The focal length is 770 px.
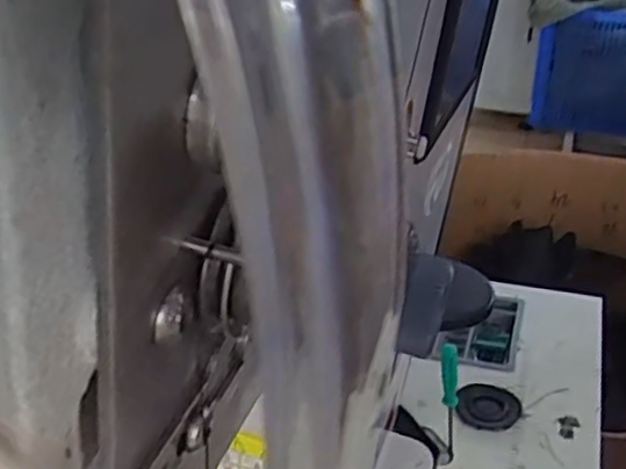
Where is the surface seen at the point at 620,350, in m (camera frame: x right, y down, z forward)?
(0.504, 0.189, 1.268)

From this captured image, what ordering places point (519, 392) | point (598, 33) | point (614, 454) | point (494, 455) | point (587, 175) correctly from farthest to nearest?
point (598, 33) > point (587, 175) > point (614, 454) > point (519, 392) > point (494, 455)

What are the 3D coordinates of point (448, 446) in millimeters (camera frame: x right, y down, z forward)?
(102, 159, 579)

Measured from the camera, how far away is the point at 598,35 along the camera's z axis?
8.197ft

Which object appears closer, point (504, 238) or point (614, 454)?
point (614, 454)

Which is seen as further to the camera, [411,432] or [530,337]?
[530,337]

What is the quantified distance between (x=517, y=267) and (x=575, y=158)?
0.216m

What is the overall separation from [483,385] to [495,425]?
46 millimetres

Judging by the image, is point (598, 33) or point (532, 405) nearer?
point (532, 405)

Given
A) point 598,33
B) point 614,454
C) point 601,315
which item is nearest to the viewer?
point 601,315

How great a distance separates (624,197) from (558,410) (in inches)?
33.77

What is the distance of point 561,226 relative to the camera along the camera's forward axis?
137.3cm

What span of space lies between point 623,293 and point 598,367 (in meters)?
0.702

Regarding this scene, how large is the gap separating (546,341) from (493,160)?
0.730 m

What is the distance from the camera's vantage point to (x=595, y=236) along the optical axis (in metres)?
1.376

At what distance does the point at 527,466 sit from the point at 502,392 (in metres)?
0.073

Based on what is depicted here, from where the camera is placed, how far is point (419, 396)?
61.5 centimetres

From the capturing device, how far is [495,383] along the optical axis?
2.096 feet

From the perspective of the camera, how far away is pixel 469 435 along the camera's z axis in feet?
1.926

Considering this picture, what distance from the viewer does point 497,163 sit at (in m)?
1.376

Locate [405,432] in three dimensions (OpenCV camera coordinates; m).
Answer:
(0.072, 0.153, 0.596)

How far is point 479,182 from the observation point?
137.9cm

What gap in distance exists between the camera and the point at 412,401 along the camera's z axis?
61.7cm
